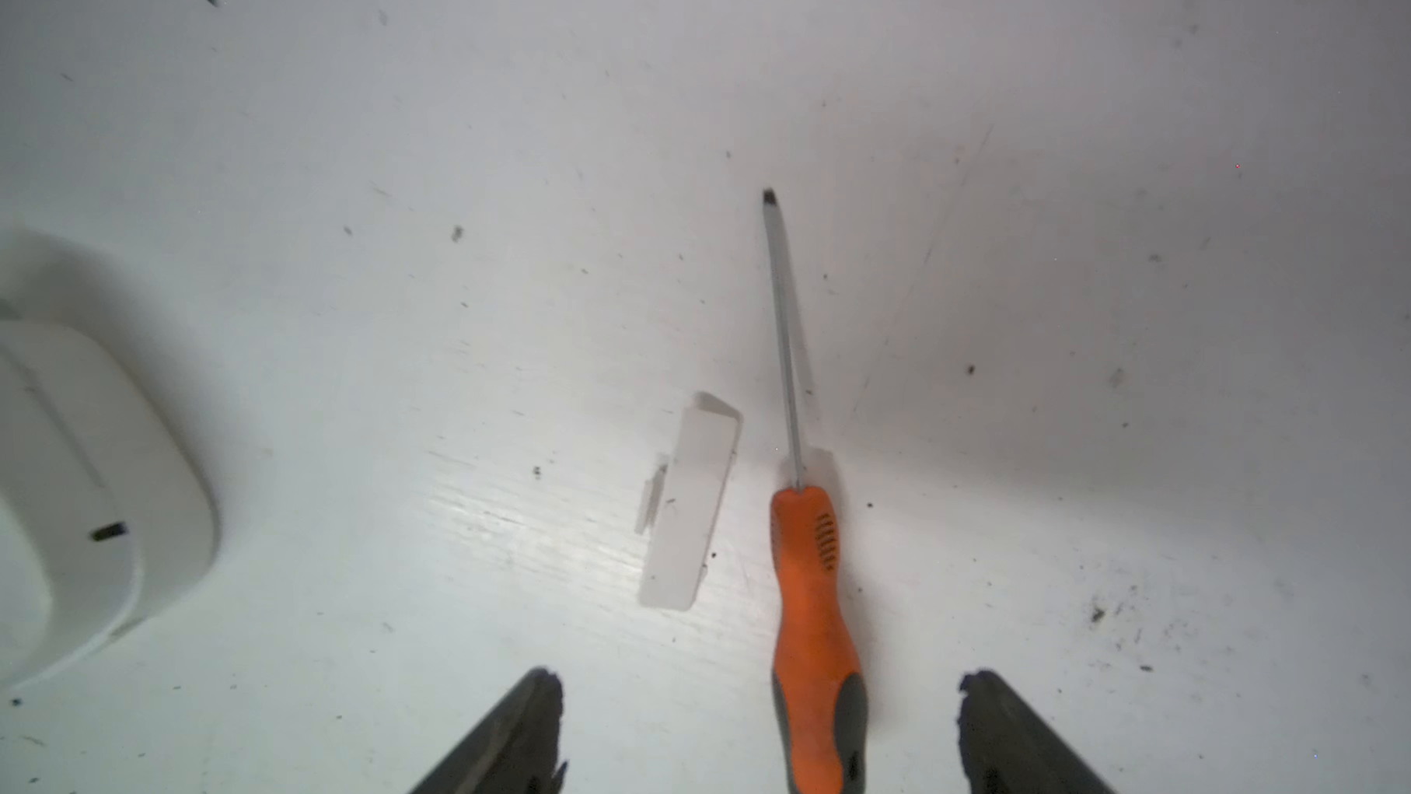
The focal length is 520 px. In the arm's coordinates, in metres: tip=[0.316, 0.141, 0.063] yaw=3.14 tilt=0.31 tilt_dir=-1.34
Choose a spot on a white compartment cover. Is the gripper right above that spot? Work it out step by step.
White compartment cover: pixel (691, 503)
Where the gripper would land: (767, 571)
Gap right in the image ≈ -0.023 m
Gap up in the image ≈ 0.012 m
Image right, in the arm's axes = (cos(yaw), sin(yaw)) = (cos(3.14), sin(3.14)) = (-1.000, 0.002)
Image up, in the arm's axes = (-sin(yaw), cos(yaw)) = (-0.002, -1.000)
Move = gap right × image right + gap up × image up = -0.023 × (-1.000, 0.002) + 0.012 × (-0.002, -1.000) = (0.023, -0.012) m
Target = tip + move = (0.316, 0.141) + (0.023, -0.012) = (0.339, 0.129) m
Length of the move = √(0.023² + (-0.012)²) = 0.026 m
Lined up (within 0.02 m)? 0.026 ≥ 0.02, so no
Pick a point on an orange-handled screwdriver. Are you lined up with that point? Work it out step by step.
Orange-handled screwdriver: pixel (816, 641)
Where the gripper would land: (767, 571)
Gap right in the image ≈ 0.013 m
Gap up in the image ≈ -0.015 m
Image right, in the arm's axes = (cos(yaw), sin(yaw)) = (cos(3.14), sin(3.14)) = (-1.000, 0.002)
Image up, in the arm's axes = (-sin(yaw), cos(yaw)) = (-0.002, -1.000)
Move = gap right × image right + gap up × image up = 0.013 × (-1.000, 0.002) + (-0.015) × (-0.002, -1.000) = (-0.013, 0.015) m
Target = tip + move = (0.316, 0.141) + (-0.013, 0.015) = (0.303, 0.156) m
Length of the move = √((-0.013)² + 0.015²) = 0.01985 m
Lined up (within 0.02 m)? 0.01985 < 0.02, so yes
